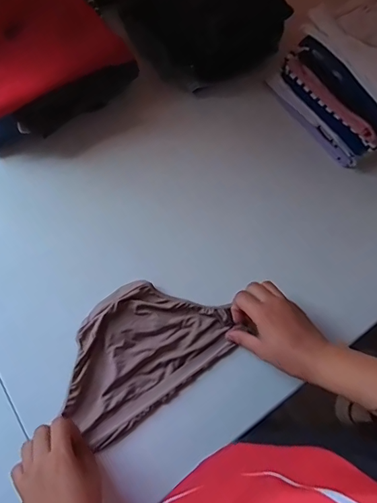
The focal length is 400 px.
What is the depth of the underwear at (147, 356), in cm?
52.6
